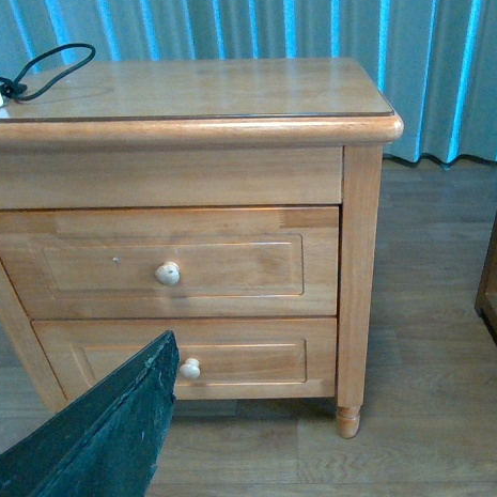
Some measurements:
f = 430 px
Which way should I jog the tool to line it up with the round pale knob at (x=167, y=273), left or right? Left
How far ahead of your fingertips is the round pale knob at (x=167, y=273), counting only the way the gripper faces? 304 millimetres
